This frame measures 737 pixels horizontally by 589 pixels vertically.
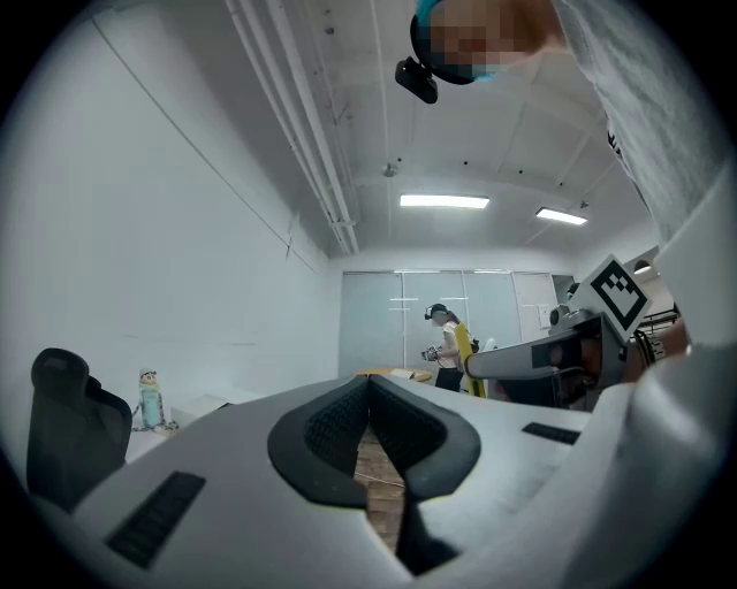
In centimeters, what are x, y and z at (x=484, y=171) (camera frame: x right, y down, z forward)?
(195.1, -202.7, 222.9)

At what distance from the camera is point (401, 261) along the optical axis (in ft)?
10.310

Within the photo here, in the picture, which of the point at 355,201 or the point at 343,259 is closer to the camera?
the point at 355,201

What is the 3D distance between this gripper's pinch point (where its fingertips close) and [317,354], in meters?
2.795

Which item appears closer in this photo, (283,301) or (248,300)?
(248,300)

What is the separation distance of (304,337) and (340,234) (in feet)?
5.346

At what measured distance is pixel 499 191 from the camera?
237.7 centimetres

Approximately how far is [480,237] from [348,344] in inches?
130.28

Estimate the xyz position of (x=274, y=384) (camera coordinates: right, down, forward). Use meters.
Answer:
(-0.939, 0.935, 1.526)

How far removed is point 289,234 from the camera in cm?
190.4

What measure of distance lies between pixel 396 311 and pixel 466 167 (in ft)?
8.847

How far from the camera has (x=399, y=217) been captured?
3.353 metres

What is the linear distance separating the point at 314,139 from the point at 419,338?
2960 millimetres

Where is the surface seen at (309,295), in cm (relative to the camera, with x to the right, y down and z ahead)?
(-83.5, 3.0, 243.2)

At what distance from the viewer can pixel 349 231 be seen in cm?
257.6

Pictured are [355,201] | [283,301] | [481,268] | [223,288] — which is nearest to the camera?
[223,288]

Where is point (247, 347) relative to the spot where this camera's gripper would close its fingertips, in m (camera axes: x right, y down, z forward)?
(-0.990, 0.398, 1.114)

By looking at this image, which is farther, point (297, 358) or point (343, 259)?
point (343, 259)

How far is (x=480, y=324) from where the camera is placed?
2639 mm

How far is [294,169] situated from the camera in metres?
1.887

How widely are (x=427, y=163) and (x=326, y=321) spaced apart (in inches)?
122.48

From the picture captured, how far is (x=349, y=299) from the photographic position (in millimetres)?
3054

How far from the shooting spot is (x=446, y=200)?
1.945 metres

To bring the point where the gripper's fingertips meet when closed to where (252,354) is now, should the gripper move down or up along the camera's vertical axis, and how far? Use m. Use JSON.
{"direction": "down", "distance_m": 0.476}

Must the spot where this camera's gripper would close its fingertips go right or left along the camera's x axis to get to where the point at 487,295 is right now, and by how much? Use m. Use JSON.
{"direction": "right", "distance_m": 2.158}

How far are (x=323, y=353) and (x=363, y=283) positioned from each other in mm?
1407

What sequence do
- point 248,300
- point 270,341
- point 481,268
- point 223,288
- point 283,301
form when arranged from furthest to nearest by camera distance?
point 481,268 > point 283,301 > point 270,341 > point 248,300 > point 223,288
